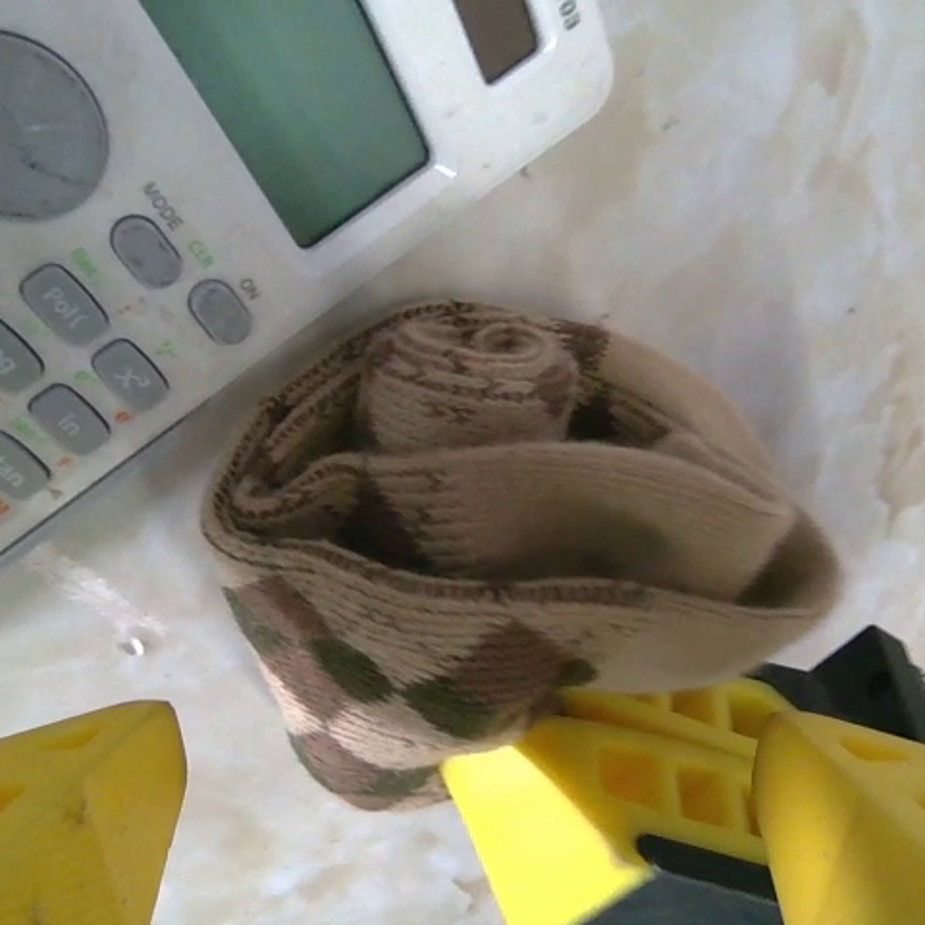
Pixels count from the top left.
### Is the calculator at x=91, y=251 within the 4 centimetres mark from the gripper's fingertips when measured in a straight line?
No

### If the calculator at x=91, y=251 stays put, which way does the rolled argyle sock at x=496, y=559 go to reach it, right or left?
Left

